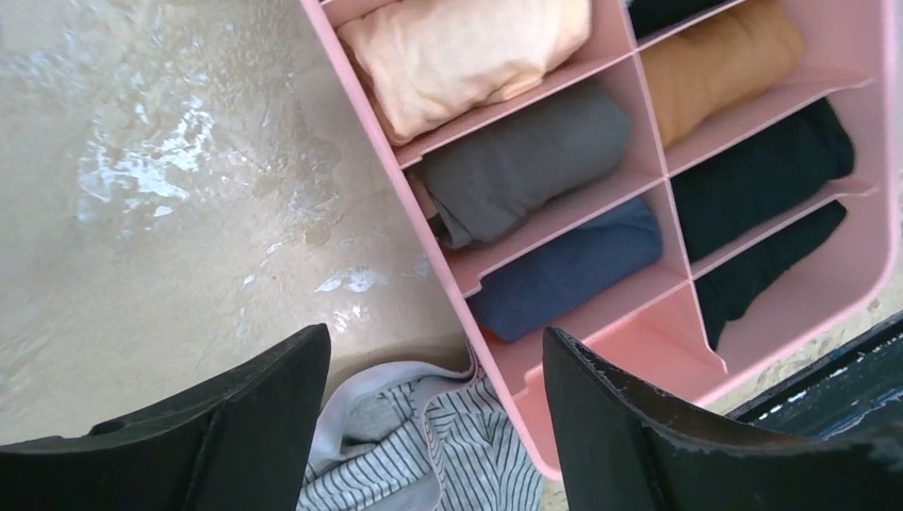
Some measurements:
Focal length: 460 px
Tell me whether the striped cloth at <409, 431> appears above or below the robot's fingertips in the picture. below
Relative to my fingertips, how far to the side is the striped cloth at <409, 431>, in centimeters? left: 2.4
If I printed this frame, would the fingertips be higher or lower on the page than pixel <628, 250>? lower
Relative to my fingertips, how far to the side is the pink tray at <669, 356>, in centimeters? right: 13.4
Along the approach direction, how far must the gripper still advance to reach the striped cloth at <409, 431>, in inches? 1.4
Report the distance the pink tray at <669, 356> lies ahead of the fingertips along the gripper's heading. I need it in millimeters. 58
